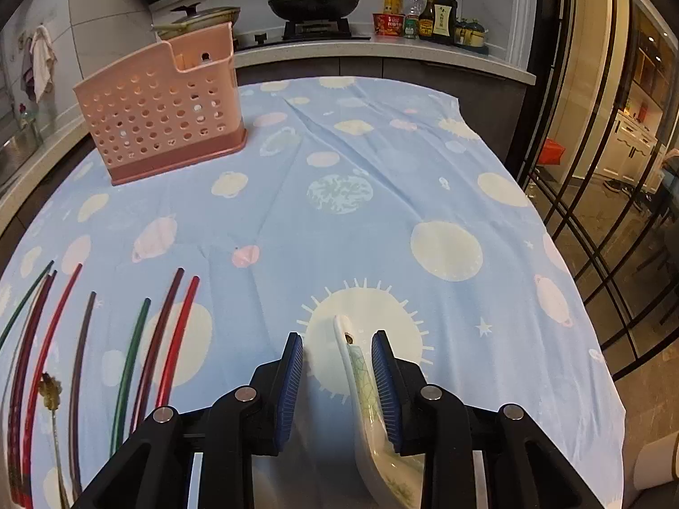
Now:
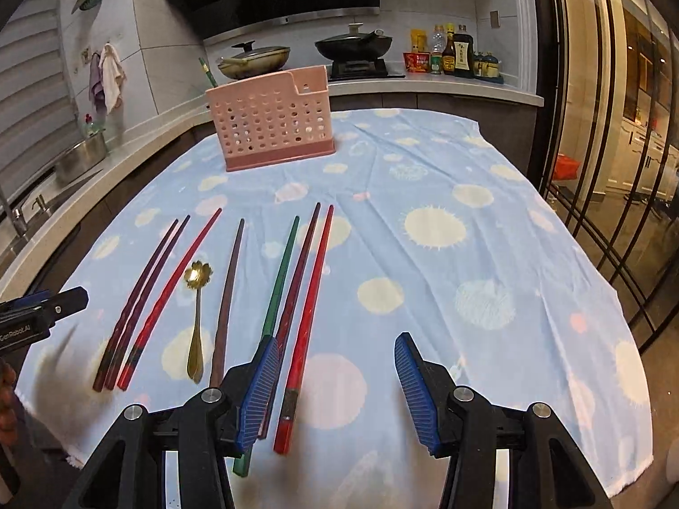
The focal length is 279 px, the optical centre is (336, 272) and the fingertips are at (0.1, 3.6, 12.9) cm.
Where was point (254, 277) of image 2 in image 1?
[96, 411]
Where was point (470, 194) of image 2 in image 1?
[442, 246]
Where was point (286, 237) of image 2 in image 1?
[129, 342]
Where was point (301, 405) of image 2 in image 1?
out of view
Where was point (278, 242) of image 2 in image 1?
[120, 352]
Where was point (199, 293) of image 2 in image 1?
[54, 420]
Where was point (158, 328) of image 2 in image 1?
[34, 455]
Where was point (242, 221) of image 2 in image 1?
[92, 298]
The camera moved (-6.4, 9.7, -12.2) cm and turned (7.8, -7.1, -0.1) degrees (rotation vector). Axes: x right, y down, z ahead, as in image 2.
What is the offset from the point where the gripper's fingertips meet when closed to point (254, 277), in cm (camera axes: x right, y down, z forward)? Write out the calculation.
Match in image 1: (96, 411)
Lens distortion: too large to triangulate
Estimated depth ≈ 23.0 cm
Right of the camera ≈ -7.0 cm
Down from the camera ≈ 0.4 cm
Offset = (right, down, depth) − fingertips = (-7.0, 0.4, 23.0) − (0.1, 3.6, 12.9) = (-7.1, -3.2, 10.1) cm
Would closing now pinch that exact spot? no
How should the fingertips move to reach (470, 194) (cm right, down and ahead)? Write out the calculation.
Match in image 1: (442, 246)
Lens distortion: too large to triangulate
Estimated depth ≈ 28.9 cm
Right of the camera ≈ 15.7 cm
Down from the camera ≈ -9.1 cm
Offset = (right, down, depth) − fingertips = (15.7, -9.1, 28.9) − (0.1, 3.6, 12.9) = (15.6, -12.7, 16.0) cm
Would closing now pinch that exact spot? no
